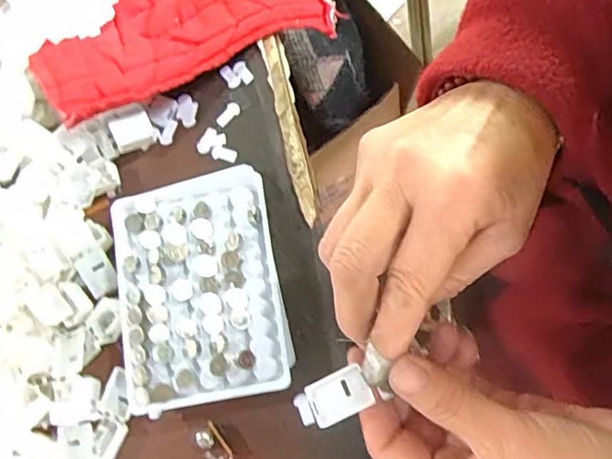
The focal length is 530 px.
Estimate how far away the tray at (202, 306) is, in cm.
31.9
